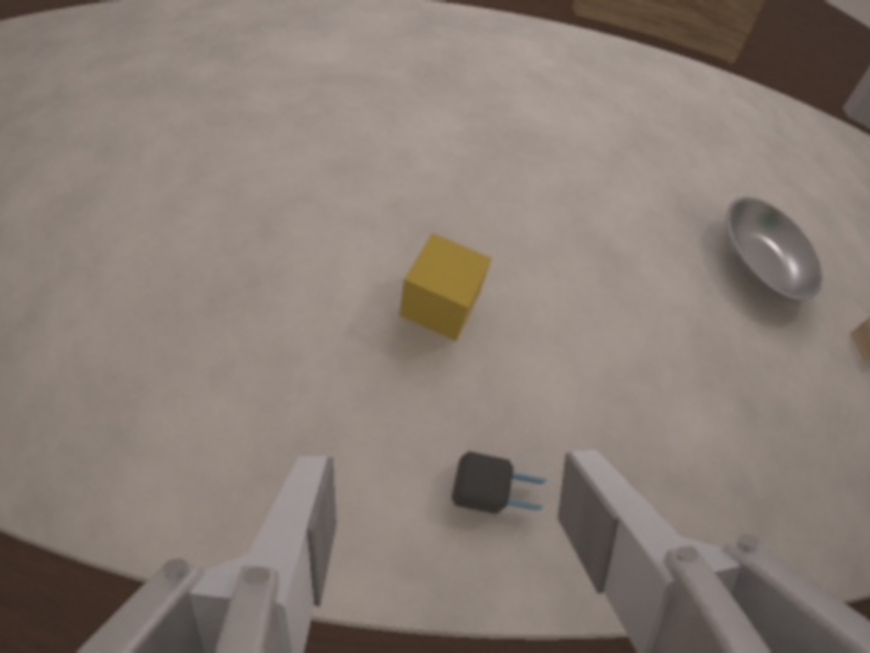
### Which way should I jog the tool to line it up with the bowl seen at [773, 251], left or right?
right

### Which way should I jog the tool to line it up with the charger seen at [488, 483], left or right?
right

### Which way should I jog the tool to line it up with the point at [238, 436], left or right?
left

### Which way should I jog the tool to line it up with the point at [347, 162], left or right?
left

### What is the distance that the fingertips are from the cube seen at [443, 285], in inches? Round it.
5 in

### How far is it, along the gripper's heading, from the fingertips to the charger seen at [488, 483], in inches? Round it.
3 in

